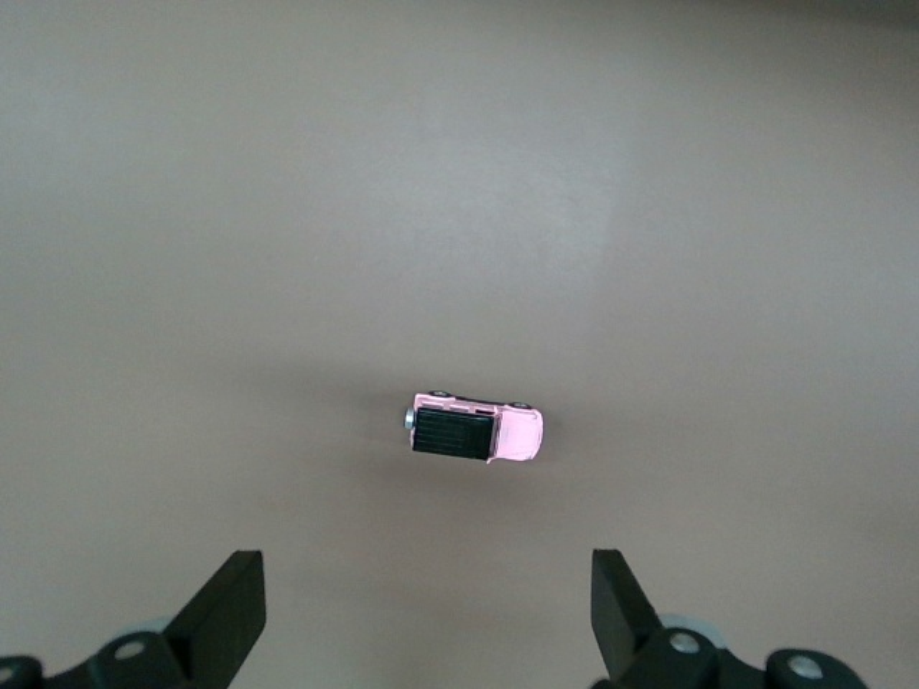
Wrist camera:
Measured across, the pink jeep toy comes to 53 millimeters.
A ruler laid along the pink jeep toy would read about 129 millimeters.
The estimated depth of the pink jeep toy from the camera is 506 millimeters.
